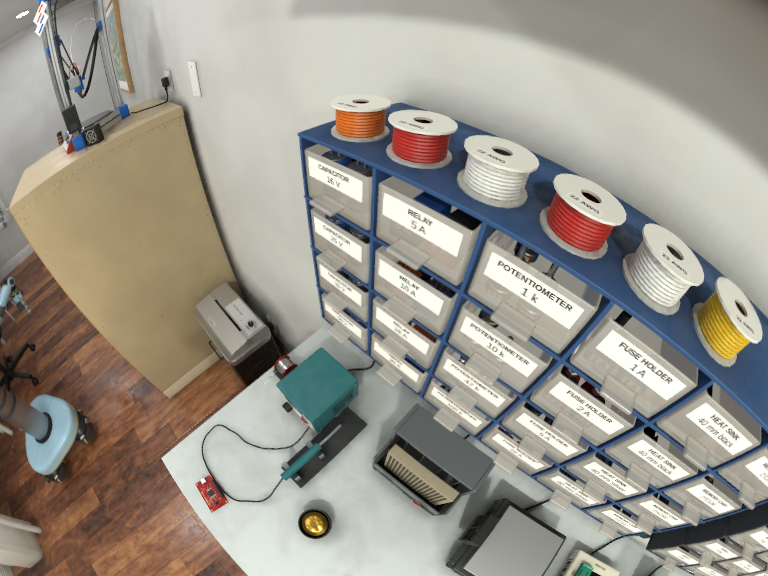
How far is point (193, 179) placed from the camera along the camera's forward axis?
1.026 metres

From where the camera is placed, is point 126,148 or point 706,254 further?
point 126,148

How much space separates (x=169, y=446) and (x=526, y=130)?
191.9cm

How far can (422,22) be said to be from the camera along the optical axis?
0.886 feet

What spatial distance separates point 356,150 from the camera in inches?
9.90

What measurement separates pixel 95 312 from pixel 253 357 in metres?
0.719

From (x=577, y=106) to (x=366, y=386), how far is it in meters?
0.761

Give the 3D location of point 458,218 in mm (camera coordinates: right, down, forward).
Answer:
(65, -60, 268)

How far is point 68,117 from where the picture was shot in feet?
1.775

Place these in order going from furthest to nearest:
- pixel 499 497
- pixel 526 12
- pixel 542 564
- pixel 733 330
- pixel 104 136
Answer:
pixel 104 136
pixel 499 497
pixel 542 564
pixel 526 12
pixel 733 330

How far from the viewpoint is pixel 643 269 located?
0.157 m

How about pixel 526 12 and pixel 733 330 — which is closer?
pixel 733 330

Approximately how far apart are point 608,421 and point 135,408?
210.6cm

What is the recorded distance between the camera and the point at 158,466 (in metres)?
1.202

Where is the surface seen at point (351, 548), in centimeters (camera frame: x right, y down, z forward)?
(-7.2, 57.3, 53.9)

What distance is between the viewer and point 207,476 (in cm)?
60.6

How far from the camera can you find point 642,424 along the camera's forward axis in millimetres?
182

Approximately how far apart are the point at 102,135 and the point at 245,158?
583 mm

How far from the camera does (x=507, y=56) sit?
0.242m

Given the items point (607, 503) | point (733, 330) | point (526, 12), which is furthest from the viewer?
point (607, 503)

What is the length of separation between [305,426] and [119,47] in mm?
2469

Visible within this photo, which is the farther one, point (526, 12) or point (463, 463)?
point (463, 463)

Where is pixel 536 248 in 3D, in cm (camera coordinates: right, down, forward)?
(9.4, -2.4, 18.2)
